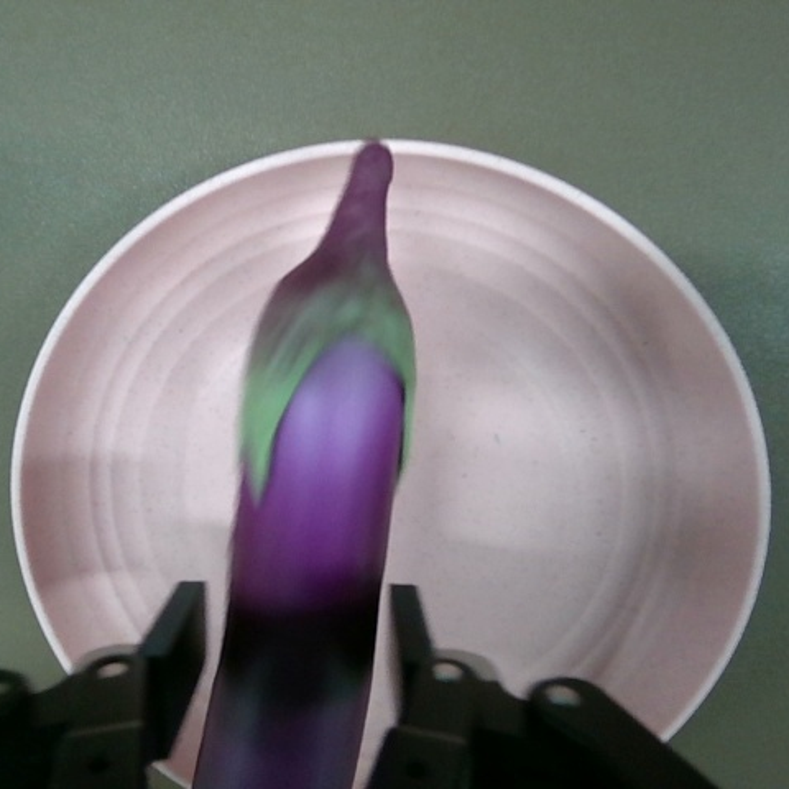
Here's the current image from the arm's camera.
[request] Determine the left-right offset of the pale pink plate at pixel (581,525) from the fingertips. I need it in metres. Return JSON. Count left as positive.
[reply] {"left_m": -0.079}
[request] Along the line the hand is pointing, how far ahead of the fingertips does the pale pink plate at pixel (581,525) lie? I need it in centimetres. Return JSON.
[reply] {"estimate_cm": 1.6}
